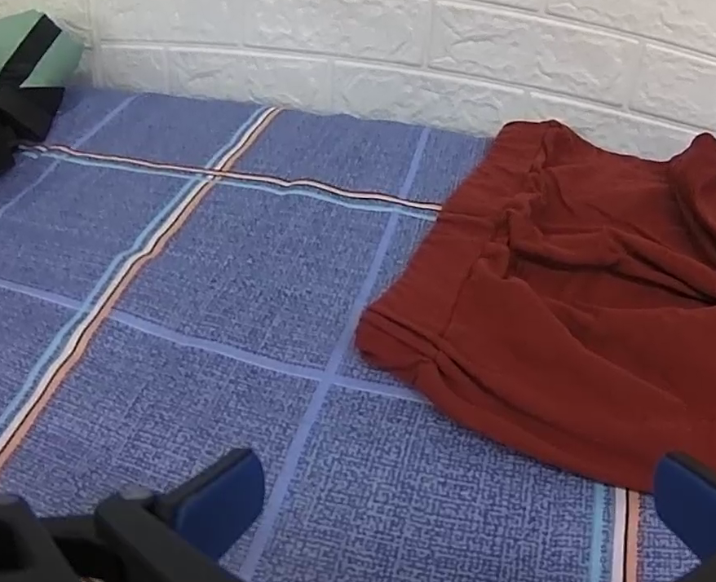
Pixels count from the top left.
Which lies at the greater depth: the point at column 280, row 90 or the point at column 226, row 190?
The point at column 280, row 90.

In this image, which is closer: the point at column 173, row 374 or the point at column 408, row 522?
The point at column 408, row 522.

What is the distance between the camera and the point at column 191, row 358?
Approximately 344 millimetres.

Q: distance between the point at column 498, row 38 and the point at column 173, row 374?
Approximately 443 millimetres.

what depth is the point at column 498, row 38 at
Approximately 559 millimetres.

Tell me how far into the scene the point at column 541, row 224 sits, measured from the camera.
Approximately 437 millimetres.

I'm wondering how far the point at column 226, row 190 is from the point at column 280, row 90.
Approximately 230 millimetres.

